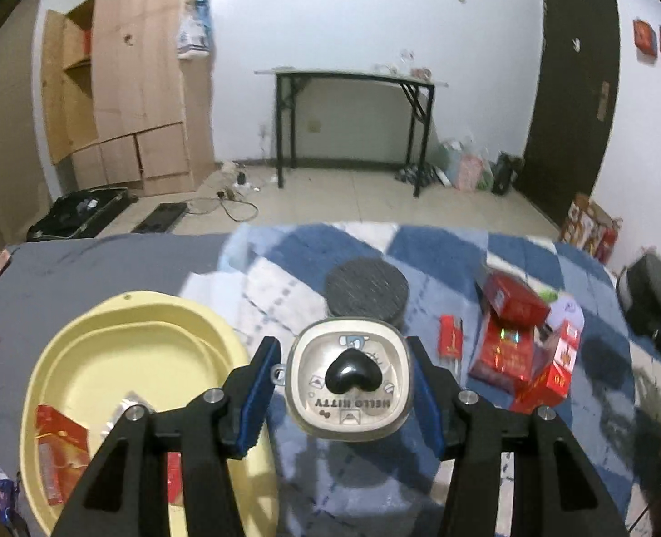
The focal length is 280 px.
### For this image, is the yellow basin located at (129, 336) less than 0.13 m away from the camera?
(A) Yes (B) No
(B)

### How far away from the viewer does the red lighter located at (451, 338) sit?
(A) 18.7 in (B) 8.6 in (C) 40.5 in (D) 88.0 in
(B)

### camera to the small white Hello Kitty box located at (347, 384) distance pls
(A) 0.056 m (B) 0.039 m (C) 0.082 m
(C)

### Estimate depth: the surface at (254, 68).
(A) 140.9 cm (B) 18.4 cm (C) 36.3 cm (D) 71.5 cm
(A)

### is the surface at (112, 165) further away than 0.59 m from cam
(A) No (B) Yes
(B)

